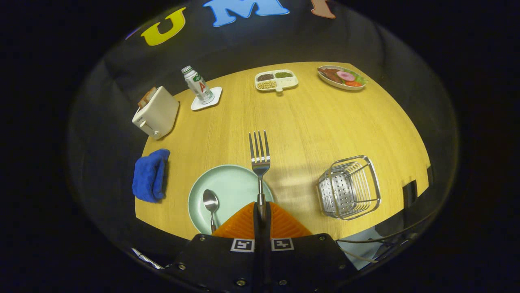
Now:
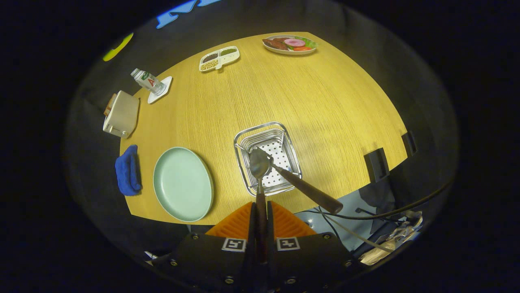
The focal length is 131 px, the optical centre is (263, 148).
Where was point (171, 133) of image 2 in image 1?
[219, 148]
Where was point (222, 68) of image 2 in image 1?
[282, 91]
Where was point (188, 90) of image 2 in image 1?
[243, 107]
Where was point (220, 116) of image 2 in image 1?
[285, 142]
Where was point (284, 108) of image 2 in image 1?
[347, 143]
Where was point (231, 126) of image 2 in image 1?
[297, 155]
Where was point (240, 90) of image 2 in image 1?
[305, 119]
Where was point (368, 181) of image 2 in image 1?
[402, 207]
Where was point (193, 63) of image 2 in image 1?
[246, 78]
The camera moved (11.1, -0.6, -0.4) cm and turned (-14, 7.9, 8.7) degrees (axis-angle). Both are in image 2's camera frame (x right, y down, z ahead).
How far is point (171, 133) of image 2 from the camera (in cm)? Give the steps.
Same point in image 1: (219, 148)
Lens distortion: too large to triangulate
Estimated depth ≈ 32.5 cm
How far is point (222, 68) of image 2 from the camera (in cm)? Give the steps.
Same point in image 1: (282, 91)
Lens distortion: too large to triangulate
Estimated depth ≈ 35.1 cm
